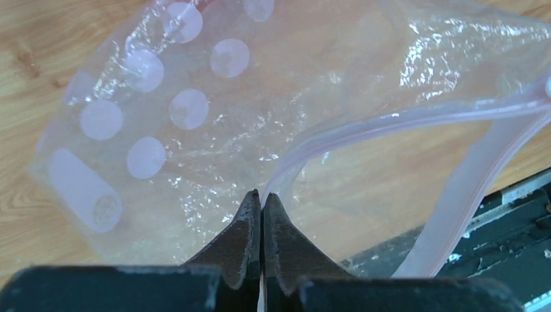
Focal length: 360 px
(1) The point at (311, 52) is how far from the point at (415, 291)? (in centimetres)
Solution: About 34.5 cm apart.
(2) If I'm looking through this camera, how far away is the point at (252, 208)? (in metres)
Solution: It's about 0.124 m away.
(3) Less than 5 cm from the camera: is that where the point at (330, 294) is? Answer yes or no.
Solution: Yes
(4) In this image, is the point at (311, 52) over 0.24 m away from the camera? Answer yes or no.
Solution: Yes
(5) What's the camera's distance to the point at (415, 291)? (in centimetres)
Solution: 3.4 cm.
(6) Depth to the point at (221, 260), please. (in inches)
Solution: It's 3.2 in away.
